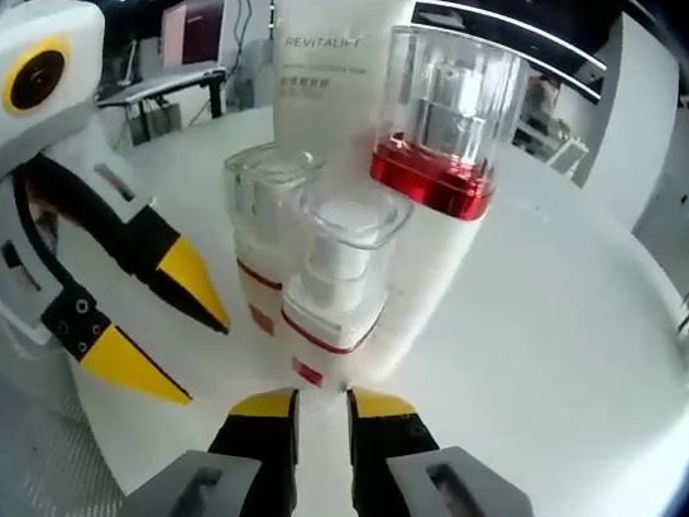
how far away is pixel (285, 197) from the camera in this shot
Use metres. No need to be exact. 0.07 m, roughly.
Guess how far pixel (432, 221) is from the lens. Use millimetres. It's 73 mm away.
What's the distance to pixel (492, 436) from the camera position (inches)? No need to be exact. Close to 5 in.
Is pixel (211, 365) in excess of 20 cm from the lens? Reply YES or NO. NO
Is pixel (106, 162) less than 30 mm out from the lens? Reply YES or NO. NO
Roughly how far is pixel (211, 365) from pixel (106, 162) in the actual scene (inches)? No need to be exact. Straight line: 5 in.
